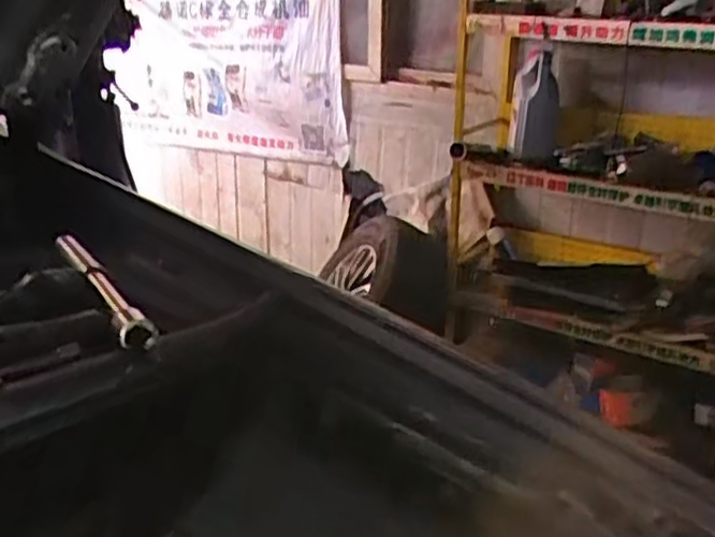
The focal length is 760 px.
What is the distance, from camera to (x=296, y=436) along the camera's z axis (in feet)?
1.701

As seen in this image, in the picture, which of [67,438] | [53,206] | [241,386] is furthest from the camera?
[53,206]

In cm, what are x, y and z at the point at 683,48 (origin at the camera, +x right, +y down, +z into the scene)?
(72.6, -48.9, 169.5)

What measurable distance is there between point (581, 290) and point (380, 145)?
795 mm

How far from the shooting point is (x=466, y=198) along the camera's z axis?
2279mm

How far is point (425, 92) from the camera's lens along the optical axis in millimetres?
2215

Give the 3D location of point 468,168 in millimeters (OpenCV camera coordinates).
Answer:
(303, -274, 2074)

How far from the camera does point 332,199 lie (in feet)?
8.930

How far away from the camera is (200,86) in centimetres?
273.2

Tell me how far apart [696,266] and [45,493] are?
1951 mm

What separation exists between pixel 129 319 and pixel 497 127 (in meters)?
1.798

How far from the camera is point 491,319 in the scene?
231.7 cm

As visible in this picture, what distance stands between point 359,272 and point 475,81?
2.165ft

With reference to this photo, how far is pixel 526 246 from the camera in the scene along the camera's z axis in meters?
2.334

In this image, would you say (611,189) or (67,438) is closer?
(67,438)

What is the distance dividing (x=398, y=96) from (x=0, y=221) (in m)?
1.808

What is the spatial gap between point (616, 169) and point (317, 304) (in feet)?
4.599

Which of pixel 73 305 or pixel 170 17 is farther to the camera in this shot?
pixel 170 17

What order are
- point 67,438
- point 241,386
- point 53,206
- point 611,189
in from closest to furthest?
point 67,438 → point 241,386 → point 53,206 → point 611,189

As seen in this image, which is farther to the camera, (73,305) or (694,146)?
(694,146)

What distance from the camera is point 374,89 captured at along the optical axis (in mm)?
2357

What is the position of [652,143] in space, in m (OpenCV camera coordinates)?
(0.725, -0.307, 1.870)

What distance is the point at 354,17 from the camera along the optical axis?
2.207 metres
